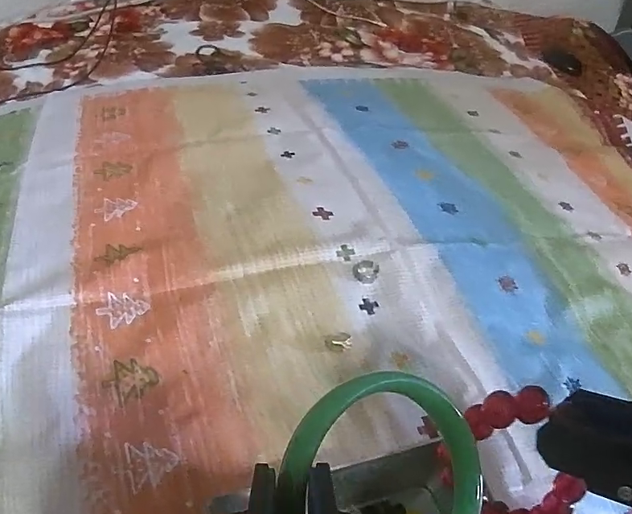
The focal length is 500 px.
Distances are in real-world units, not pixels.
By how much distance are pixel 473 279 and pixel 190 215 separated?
0.880 feet

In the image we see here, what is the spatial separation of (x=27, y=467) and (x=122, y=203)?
0.914ft

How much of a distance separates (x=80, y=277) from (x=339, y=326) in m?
0.220

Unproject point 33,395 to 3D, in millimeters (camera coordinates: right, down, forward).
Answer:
(-198, 89, 295)

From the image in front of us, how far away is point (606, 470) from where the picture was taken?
11.7 centimetres

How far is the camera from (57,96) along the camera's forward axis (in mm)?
633

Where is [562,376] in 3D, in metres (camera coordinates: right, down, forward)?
(0.207, 0.090, 0.366)

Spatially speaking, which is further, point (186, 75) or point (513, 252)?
point (186, 75)

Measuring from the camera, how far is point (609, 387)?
36.5 centimetres

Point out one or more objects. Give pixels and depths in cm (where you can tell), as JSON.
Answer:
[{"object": "striped cloth", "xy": [137, 280], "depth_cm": 38.9}, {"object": "clear ring", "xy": [366, 271]}, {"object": "green bangle", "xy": [466, 465]}]

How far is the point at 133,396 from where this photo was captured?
309 mm

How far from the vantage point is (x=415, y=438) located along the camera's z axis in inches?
12.28

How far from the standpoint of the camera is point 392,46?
2.847 ft

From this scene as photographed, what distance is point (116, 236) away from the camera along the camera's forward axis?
428 mm

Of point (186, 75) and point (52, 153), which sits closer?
point (52, 153)

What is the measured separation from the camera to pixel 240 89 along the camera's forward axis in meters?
0.682

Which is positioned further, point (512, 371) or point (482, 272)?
point (482, 272)

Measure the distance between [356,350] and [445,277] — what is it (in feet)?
0.398
